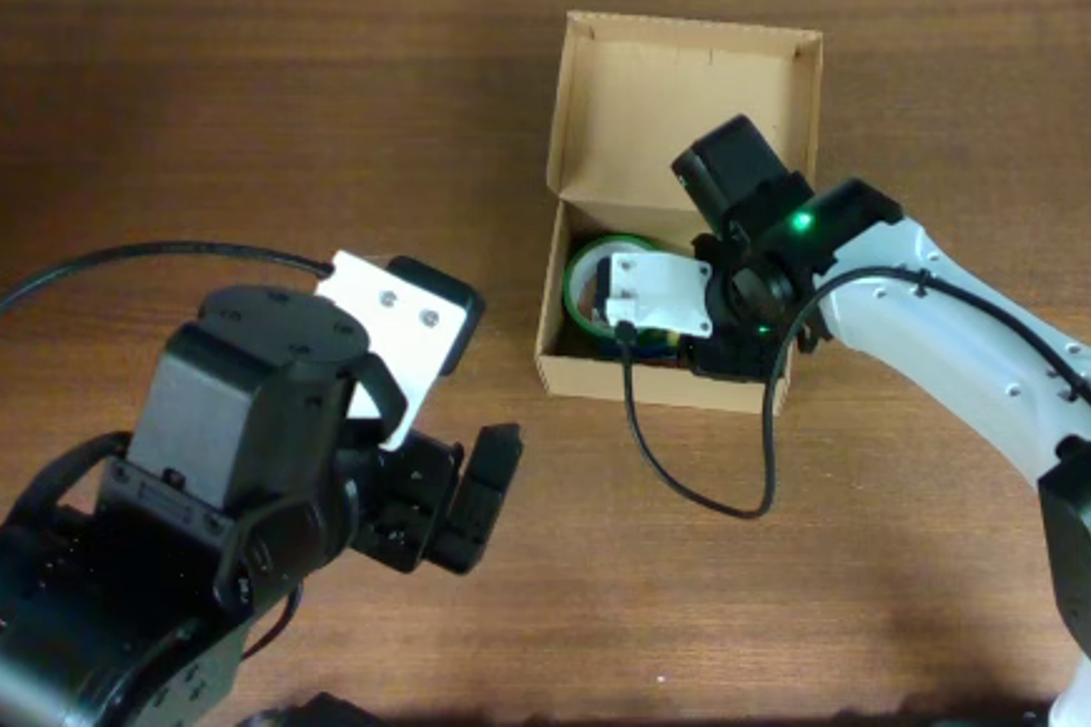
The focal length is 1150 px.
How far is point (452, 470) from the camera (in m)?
0.495
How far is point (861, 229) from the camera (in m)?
0.610
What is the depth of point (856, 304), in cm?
58.5
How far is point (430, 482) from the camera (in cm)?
49.6
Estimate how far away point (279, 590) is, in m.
0.419
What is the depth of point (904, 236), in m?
0.596
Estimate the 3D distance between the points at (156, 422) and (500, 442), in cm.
17.1
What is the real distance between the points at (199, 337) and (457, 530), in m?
0.189
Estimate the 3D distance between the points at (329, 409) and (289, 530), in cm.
6.0
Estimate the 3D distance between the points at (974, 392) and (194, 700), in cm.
34.3
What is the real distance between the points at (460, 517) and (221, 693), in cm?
15.0
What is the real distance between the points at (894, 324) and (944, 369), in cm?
3.6
